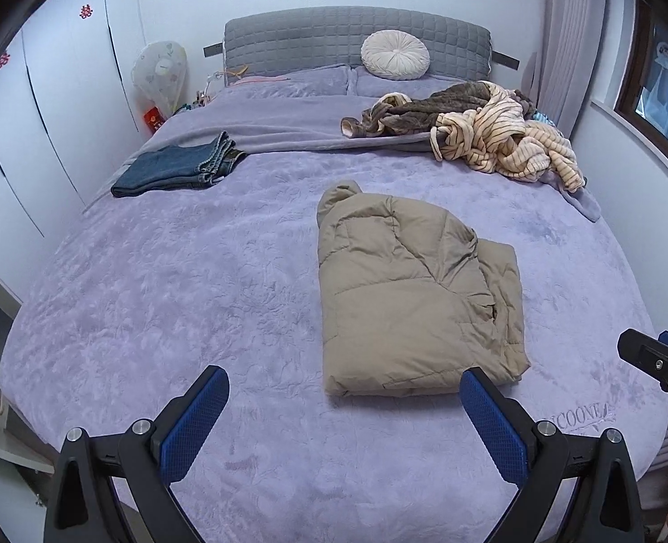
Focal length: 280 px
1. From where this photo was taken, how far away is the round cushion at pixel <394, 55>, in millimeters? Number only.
1107
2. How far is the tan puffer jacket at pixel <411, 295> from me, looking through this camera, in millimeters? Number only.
325
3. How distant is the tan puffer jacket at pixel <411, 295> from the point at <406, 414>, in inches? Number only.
6
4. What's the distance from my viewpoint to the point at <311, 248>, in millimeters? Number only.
516
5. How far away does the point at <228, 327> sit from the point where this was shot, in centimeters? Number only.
41
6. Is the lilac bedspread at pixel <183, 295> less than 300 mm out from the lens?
No.
